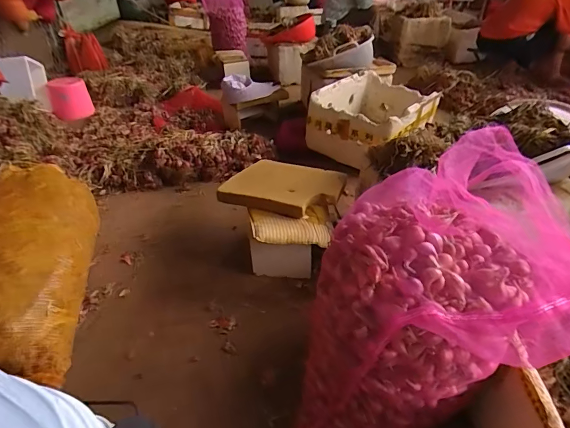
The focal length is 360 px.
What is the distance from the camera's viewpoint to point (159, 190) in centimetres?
160.6

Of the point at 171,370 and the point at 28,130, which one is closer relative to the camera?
the point at 171,370

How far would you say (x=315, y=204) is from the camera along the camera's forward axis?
47.48 inches

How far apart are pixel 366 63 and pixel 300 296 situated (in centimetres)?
143.9

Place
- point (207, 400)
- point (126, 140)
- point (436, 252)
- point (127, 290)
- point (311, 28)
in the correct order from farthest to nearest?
point (311, 28), point (126, 140), point (127, 290), point (207, 400), point (436, 252)

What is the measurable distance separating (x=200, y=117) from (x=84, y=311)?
4.507 ft

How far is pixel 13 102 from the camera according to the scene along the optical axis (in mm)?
1897

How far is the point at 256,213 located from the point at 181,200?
0.539 meters

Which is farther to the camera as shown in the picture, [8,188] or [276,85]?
[276,85]

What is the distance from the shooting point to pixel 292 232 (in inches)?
42.43

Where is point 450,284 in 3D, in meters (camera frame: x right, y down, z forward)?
(0.240, 0.102, 0.528)

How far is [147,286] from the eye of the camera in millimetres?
1176

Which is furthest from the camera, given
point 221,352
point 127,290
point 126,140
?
point 126,140

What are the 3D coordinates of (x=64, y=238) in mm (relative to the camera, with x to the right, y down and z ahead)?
(-653, 73, 1074)

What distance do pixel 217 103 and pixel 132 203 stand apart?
87.2cm

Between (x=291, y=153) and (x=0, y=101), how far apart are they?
1528mm

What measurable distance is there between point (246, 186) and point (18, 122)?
57.12 inches

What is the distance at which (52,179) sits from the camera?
1.274 meters

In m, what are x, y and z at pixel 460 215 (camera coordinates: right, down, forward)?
(0.322, 0.003, 0.666)

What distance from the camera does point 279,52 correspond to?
2652 mm

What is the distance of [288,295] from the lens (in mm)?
1108

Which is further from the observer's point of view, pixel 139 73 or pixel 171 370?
pixel 139 73

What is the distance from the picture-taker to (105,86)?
236.1 cm
